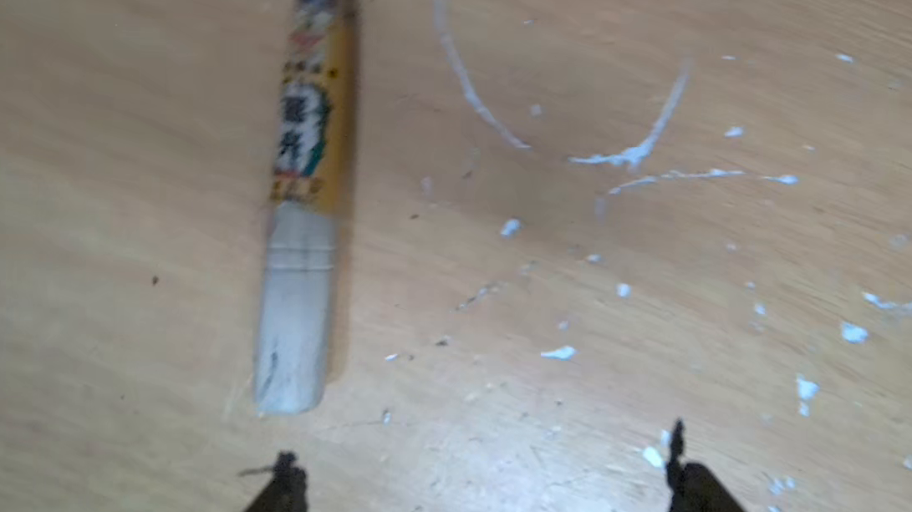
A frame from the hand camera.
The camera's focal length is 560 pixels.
**What's the grasp width for the yellow label? Measure in mm. A rough figure will do.**
about 24 mm

**Estimate the distance between the camera and the yellow label. Measure in mm. A rough figure will do.**
about 191 mm

**The yellow label, length end to end? Measure in mm. A rough figure will do.**
about 64 mm

